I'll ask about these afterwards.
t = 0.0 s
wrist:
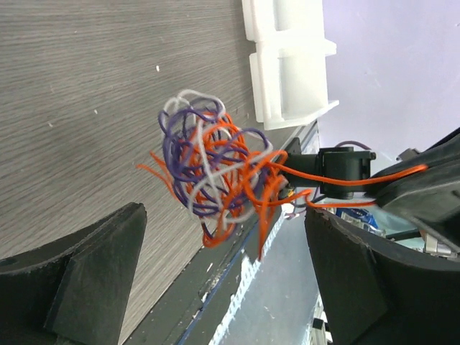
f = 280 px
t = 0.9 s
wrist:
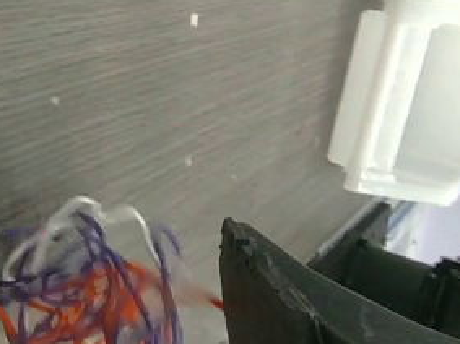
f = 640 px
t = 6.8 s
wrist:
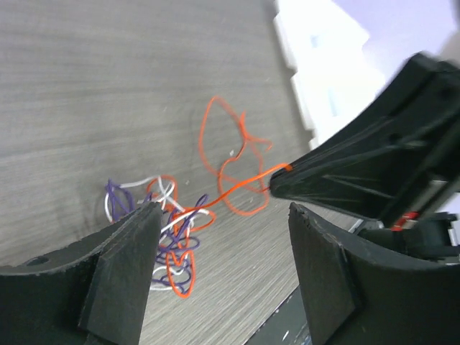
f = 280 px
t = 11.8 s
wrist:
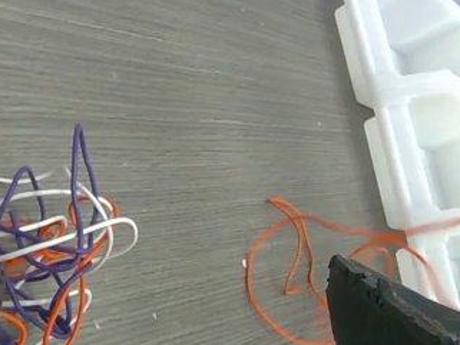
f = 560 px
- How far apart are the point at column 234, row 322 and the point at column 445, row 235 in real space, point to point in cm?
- approximately 22 cm
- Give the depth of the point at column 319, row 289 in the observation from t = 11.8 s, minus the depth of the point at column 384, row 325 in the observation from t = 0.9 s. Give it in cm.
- 29 cm
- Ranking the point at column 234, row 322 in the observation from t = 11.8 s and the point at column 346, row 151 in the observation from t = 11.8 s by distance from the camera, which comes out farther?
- the point at column 346, row 151 in the observation from t = 11.8 s
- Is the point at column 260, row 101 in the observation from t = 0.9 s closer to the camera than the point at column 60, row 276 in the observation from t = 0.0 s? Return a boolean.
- false
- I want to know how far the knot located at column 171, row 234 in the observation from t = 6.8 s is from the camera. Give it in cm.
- approximately 24 cm
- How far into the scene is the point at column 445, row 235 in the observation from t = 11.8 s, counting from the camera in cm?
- approximately 44 cm
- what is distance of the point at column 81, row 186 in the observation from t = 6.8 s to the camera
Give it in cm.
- approximately 21 cm
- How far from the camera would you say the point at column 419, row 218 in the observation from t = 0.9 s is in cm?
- approximately 81 cm
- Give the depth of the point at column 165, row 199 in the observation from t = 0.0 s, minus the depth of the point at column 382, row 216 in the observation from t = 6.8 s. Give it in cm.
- 7 cm
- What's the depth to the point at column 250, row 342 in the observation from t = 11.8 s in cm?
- approximately 31 cm
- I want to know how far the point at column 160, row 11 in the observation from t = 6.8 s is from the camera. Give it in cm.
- approximately 32 cm
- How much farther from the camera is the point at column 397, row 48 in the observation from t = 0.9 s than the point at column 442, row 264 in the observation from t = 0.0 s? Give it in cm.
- 33 cm
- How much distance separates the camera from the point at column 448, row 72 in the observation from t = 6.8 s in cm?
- approximately 16 cm
